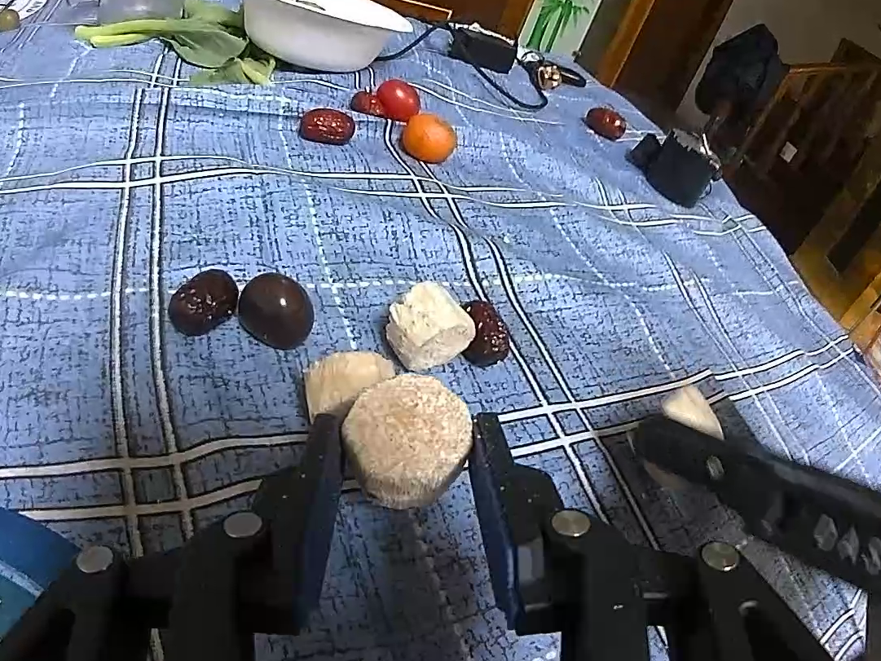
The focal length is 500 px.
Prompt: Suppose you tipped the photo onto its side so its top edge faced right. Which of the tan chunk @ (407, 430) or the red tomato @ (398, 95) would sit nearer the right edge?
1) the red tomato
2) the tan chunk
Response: 1

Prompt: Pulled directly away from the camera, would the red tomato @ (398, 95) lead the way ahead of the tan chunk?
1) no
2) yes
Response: 2

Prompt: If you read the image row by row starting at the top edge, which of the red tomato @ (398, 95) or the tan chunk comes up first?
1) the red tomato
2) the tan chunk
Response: 1

